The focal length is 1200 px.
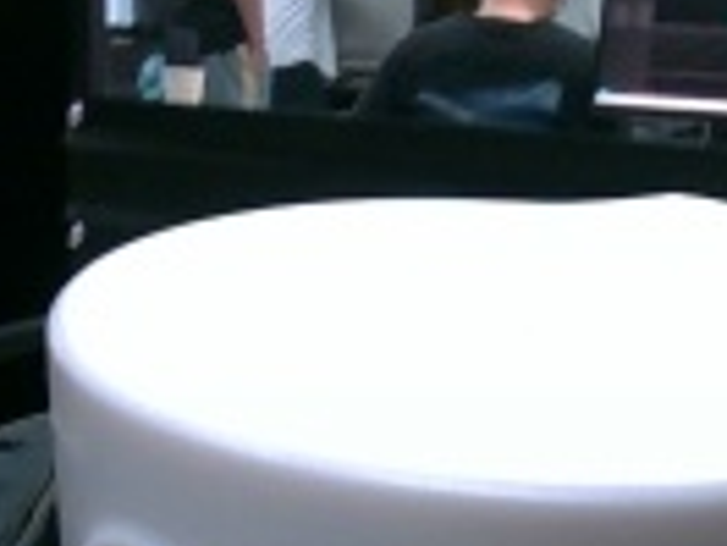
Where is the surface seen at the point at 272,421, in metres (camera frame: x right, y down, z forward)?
(-0.004, 0.007, 0.054)

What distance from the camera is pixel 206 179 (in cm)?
47.3

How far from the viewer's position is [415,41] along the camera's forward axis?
2402 mm

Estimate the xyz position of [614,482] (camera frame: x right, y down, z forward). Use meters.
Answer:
(0.010, 0.009, 0.050)

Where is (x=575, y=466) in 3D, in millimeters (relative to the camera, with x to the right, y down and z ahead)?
(9, 8, 50)

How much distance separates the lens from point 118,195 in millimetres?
494

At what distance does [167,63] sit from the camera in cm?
234.8

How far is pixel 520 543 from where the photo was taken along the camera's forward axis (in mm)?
49

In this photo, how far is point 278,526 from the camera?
0.172 feet

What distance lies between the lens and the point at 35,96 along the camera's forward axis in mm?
1536

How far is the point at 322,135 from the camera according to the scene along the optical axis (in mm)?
445

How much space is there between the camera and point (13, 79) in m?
1.533
